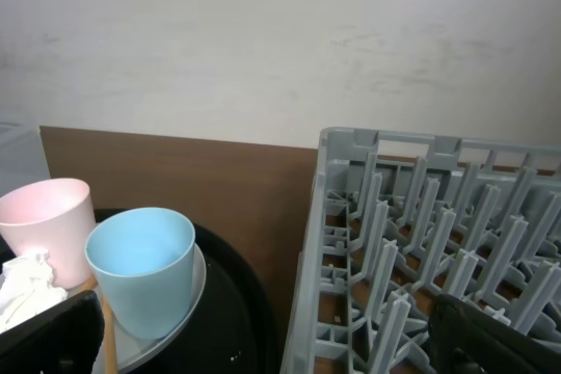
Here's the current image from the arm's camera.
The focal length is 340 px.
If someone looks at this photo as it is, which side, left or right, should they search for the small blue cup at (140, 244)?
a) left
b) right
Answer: a
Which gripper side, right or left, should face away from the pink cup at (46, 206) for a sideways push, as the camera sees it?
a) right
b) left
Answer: a
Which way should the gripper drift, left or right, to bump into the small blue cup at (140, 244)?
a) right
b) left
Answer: b
